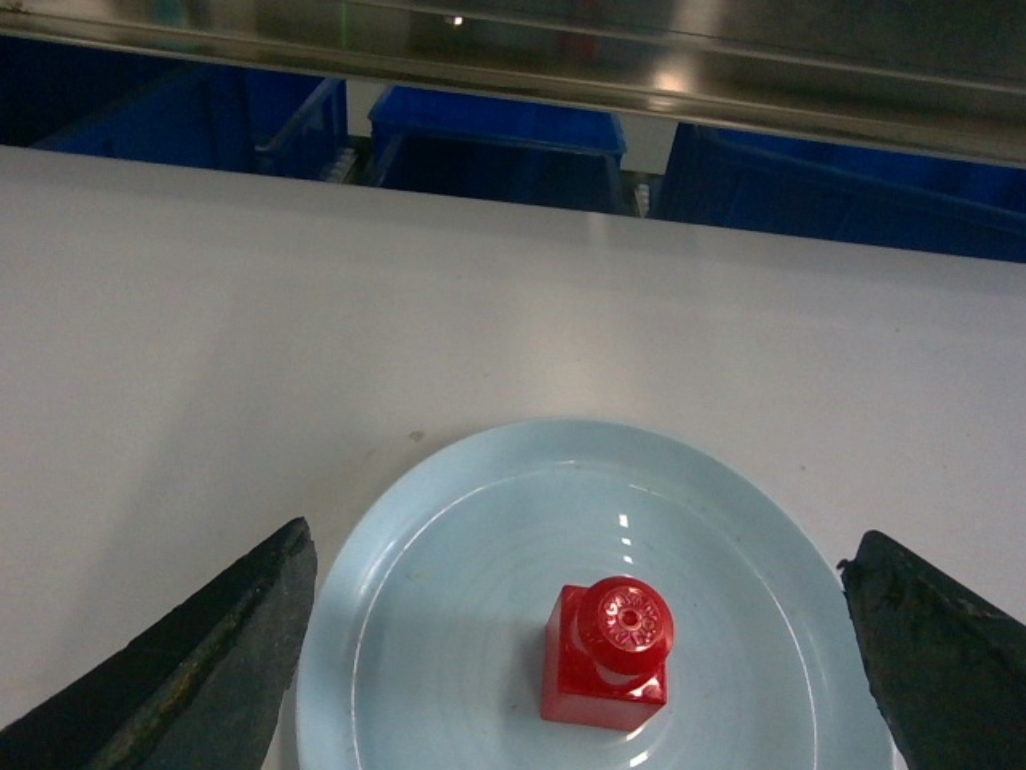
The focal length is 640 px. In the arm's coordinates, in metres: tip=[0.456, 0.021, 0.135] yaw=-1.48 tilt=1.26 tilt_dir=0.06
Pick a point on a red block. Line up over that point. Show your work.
Red block: at (614, 658)
Spot straight below the gripper: (509, 743)
Offset right in the picture ≈ 0.023 m
Offset up in the picture ≈ 0.009 m
Picture right, in the arm's axes = (cos(yaw), sin(yaw)) = (cos(-1.48), sin(-1.48)) = (0.091, -0.996)
Picture up, in the arm's axes = (-sin(yaw), cos(yaw)) = (0.996, 0.091)
Move = offset right × picture right + offset up × picture up = 0.023 × (0.091, -0.996) + 0.009 × (0.996, 0.091) = (0.011, -0.022) m
New position = tip + move = (0.456, 0.021) + (0.011, -0.022) = (0.467, -0.001) m
Length of the move = √(0.011² + (-0.022)²) = 0.025 m
Lined up to begin with (within 0.02 m)? 0.025 ≥ 0.02, so no
